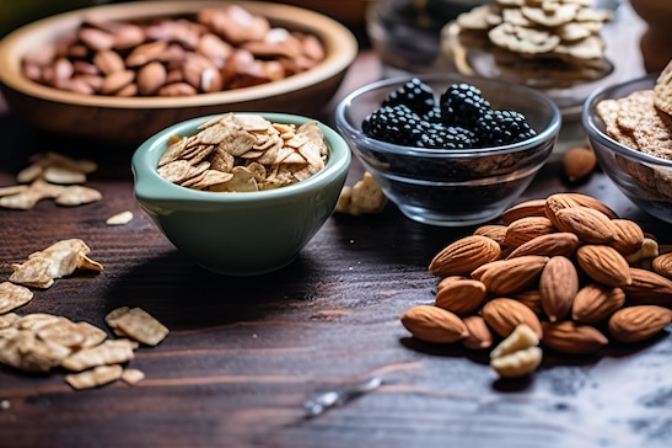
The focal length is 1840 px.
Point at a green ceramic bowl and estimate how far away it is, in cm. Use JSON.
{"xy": [240, 213], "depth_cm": 67.9}
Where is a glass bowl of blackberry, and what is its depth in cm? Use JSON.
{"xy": [449, 142], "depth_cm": 71.7}
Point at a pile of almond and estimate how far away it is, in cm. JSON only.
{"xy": [553, 284], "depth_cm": 66.0}
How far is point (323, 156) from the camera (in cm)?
71.3
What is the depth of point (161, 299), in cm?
68.5
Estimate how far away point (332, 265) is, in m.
0.711
